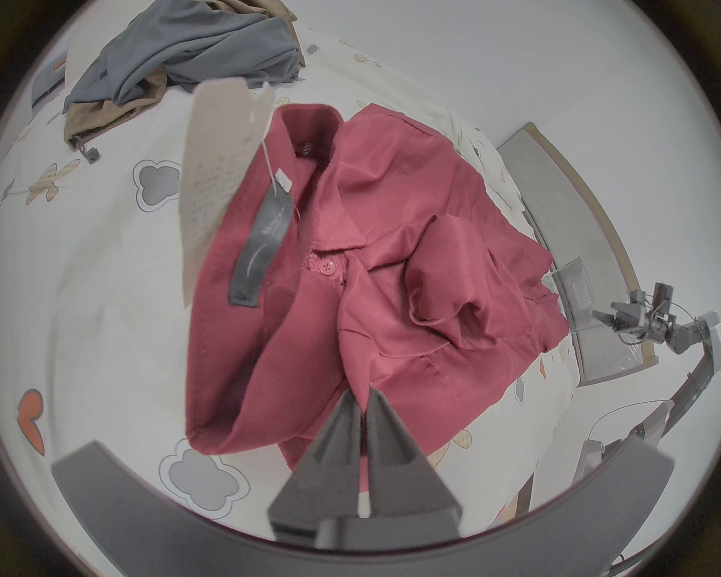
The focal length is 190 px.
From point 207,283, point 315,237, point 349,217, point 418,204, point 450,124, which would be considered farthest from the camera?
point 450,124

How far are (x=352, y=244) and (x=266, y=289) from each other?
2.71 inches

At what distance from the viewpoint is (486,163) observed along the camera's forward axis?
500 mm

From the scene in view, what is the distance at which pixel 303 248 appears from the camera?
101 mm

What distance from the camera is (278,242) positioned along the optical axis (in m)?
0.076

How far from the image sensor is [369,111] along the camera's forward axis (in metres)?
0.205

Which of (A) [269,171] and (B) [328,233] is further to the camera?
(B) [328,233]

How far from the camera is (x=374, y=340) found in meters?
0.112

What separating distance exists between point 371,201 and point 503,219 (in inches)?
15.16

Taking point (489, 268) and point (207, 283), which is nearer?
point (207, 283)

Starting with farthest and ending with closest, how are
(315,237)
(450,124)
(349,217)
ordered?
1. (450,124)
2. (349,217)
3. (315,237)

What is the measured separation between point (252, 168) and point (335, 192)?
0.078m

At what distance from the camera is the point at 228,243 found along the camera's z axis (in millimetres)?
61

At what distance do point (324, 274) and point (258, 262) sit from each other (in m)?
0.046

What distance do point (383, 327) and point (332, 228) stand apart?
0.072 metres

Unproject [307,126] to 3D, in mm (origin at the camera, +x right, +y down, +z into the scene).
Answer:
(-29, -90, 86)

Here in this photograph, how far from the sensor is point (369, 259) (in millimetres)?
131

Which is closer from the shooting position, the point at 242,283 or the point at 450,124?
the point at 242,283

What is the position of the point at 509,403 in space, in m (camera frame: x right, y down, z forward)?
(0.187, 0.144, 0.185)

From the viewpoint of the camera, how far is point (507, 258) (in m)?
0.276

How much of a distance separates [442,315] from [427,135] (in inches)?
9.10

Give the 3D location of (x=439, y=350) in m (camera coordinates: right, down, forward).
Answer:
(0.060, 0.046, 0.137)

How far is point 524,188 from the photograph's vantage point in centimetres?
86.8
